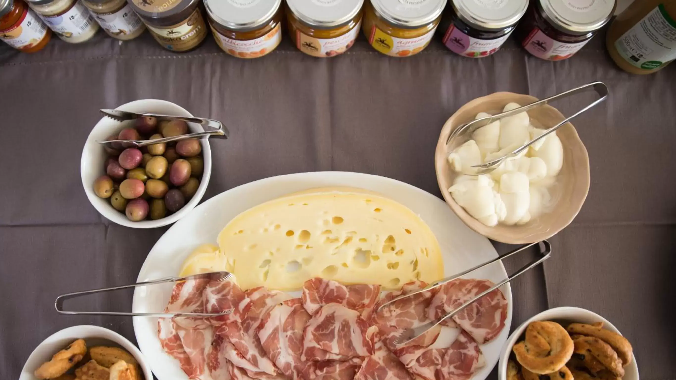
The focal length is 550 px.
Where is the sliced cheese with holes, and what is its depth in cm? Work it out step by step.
Pixel: (326, 242)
Endpoints: (186, 264), (436, 242)
Apparent size = √((436 - 186)² + (264 - 242)²) = 251 px
Real size ≈ 25.2 cm
Distance from the camera = focal length × real size / apparent size = 550 × 25.2 / 251 = 55.2 cm
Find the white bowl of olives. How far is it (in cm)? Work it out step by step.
Pixel: (146, 168)
Endpoints: (83, 186), (210, 147)
Apparent size = √((210 - 83)² + (186 - 147)²) = 133 px
Real size ≈ 13.3 cm
Distance from the camera = focal length × real size / apparent size = 550 × 13.3 / 133 = 55.0 cm
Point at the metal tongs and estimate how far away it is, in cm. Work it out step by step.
Pixel: (196, 276)
Endpoints: (53, 305), (230, 276)
Apparent size = √((230 - 53)² + (305 - 276)²) = 179 px
Real size ≈ 17.9 cm
Distance from the camera = focal length × real size / apparent size = 550 × 17.9 / 179 = 55.0 cm
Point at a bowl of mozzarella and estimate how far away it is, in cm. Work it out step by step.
Pixel: (520, 177)
Endpoints: (442, 128), (579, 210)
Apparent size = √((579 - 442)² + (210 - 128)²) = 160 px
Real size ≈ 15.9 cm
Distance from the camera = focal length × real size / apparent size = 550 × 15.9 / 160 = 54.7 cm
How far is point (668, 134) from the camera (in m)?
0.598
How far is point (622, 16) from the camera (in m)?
0.588
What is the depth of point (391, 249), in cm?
55.3
